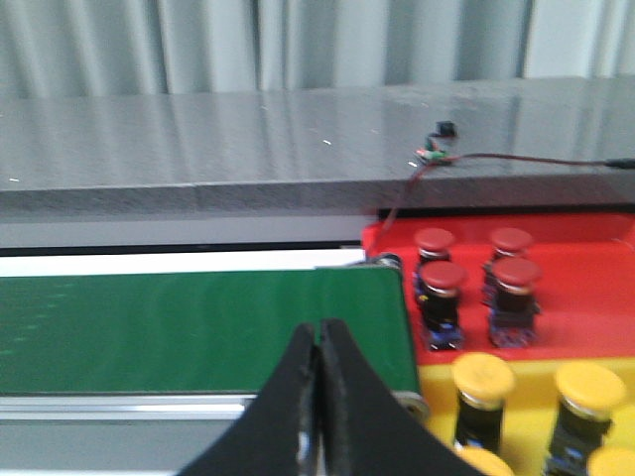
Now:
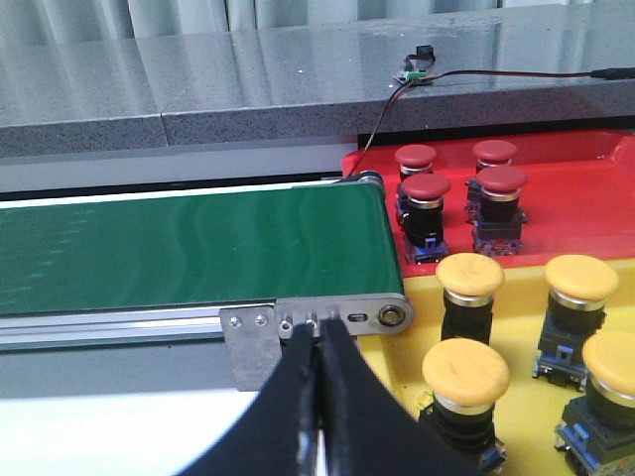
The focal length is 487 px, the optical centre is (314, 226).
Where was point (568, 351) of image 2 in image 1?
[575, 456]
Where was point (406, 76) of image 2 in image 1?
[427, 156]
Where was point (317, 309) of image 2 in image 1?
hidden
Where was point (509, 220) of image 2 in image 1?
[523, 311]
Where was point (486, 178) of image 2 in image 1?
[501, 270]
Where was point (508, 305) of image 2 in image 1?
[520, 398]
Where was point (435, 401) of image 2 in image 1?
out of view
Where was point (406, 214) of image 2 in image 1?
[423, 296]
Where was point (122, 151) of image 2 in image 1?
[155, 214]
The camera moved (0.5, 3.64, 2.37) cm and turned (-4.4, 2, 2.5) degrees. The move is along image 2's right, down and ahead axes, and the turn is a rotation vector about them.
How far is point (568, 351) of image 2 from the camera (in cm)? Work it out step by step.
In image 1: (575, 456)
Lens distortion: small
Without the rotation = (575, 456) rotated by (4.4, -2, -2.5) degrees = (554, 398)
Disparity in y = 398 − 351 = 47 px
Pixels from centre = 398 − 226 = 172 px
Depth = (focal length × move down − pixels from centre × move ahead) ÷ disparity = (487 × 3.64 − 172 × 2.37) ÷ 47 = (1772.68 − 407.64) ÷ 47 = 1365.04 ÷ 47 = 29.0 cm
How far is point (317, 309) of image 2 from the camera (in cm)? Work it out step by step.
In image 1: hidden, so can't triangulate
Estimated depth ≈ 28.7 cm
